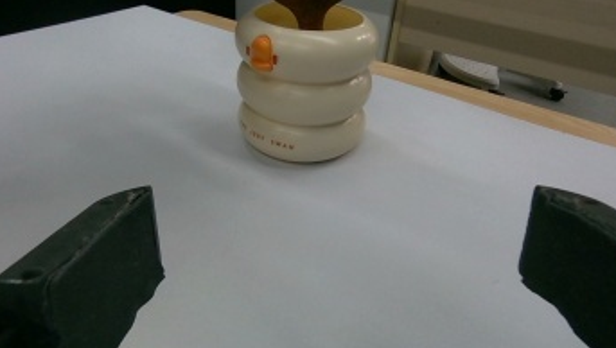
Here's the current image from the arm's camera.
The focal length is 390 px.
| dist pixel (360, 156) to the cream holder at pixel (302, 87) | 8.3 cm |
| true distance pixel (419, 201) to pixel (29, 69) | 41.5 cm |
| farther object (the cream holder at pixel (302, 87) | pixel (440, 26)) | Pixel (440, 26) |
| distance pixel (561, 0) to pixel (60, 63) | 130.6 cm |
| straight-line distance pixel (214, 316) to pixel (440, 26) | 142.8 cm |
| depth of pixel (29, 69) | 40.6 cm |
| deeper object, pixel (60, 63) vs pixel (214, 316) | Pixel (60, 63) |
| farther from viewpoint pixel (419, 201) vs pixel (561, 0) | Pixel (561, 0) |
